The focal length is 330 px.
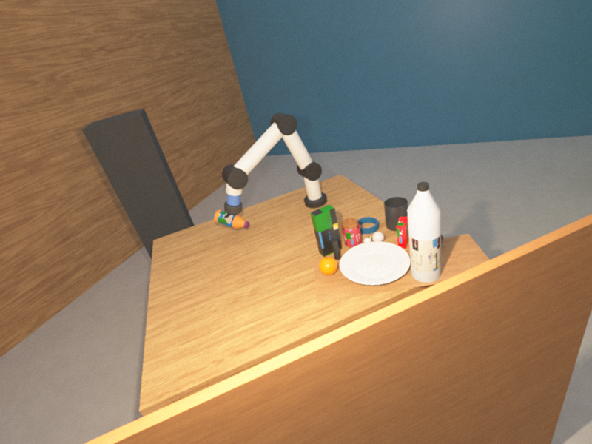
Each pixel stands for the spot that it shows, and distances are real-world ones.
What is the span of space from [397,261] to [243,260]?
591 millimetres

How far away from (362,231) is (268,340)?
0.578 metres

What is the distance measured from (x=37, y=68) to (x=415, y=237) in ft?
8.701

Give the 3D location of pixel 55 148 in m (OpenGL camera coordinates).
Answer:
(-1.692, 0.517, -2.325)

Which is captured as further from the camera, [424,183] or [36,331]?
[36,331]

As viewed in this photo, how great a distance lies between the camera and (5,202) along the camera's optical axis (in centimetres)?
208.7

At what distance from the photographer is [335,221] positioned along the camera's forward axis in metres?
1.192

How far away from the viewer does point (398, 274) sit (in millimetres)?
1041

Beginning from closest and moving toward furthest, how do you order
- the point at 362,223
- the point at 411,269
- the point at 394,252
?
1. the point at 411,269
2. the point at 394,252
3. the point at 362,223

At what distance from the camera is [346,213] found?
1.477 meters

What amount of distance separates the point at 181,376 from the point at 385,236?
0.831 meters

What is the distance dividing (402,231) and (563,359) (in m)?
0.534

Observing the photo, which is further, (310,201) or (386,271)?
(310,201)

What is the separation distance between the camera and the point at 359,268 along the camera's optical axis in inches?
44.46

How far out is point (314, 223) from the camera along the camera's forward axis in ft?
3.885

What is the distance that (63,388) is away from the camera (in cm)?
176.3

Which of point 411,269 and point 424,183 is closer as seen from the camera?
point 424,183

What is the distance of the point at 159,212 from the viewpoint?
75.83 inches

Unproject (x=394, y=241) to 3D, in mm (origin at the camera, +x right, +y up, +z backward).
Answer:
(363, -73, -1224)

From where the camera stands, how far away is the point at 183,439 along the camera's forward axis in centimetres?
48.6

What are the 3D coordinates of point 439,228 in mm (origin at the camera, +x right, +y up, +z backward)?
(405, -18, -931)

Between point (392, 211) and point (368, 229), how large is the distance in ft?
0.391

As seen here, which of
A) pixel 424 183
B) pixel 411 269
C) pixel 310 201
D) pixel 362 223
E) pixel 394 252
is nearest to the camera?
pixel 424 183
